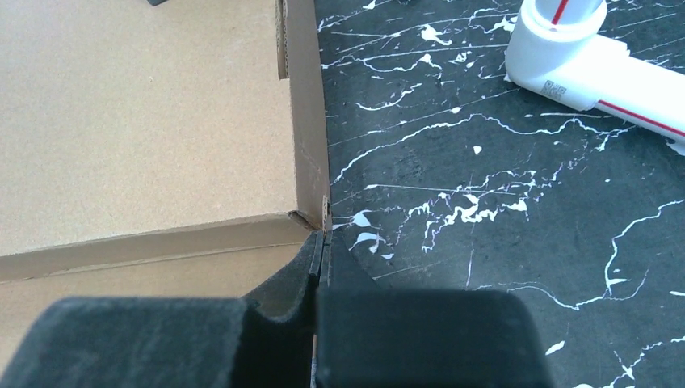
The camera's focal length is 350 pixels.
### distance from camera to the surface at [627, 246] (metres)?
approx. 0.163m

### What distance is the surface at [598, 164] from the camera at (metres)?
approx. 0.176m

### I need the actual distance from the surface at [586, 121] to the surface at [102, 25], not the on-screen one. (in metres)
approx. 0.261m

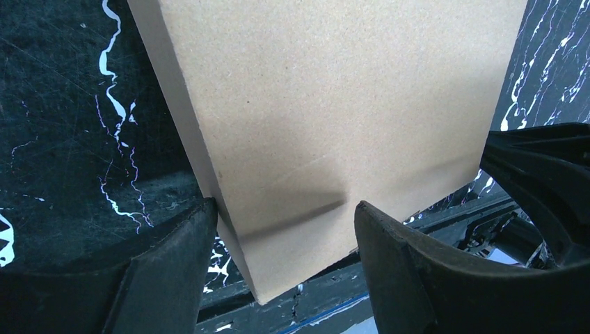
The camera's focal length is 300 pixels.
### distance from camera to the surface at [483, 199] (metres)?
approx. 0.419m

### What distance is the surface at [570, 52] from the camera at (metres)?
approx. 0.345m

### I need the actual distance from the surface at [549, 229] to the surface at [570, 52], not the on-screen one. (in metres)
approx. 0.283m

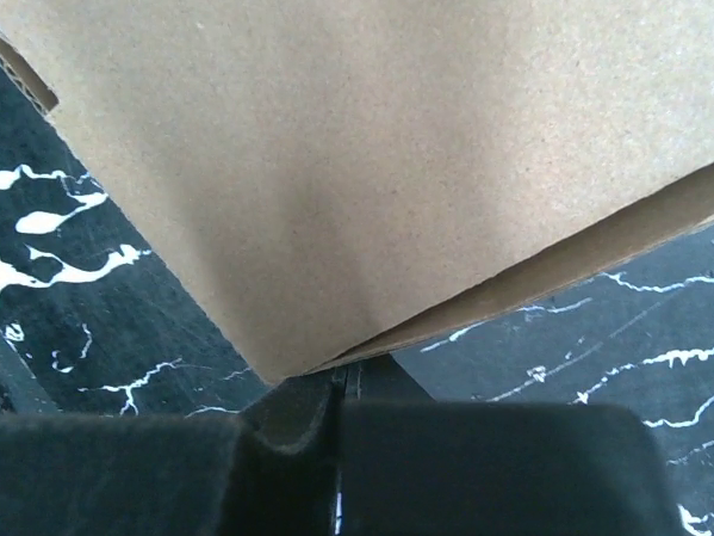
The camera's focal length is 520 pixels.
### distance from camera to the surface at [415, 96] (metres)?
approx. 0.077m

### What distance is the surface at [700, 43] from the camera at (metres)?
approx. 0.070m

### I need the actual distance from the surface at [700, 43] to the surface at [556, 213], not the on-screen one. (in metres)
approx. 0.030m

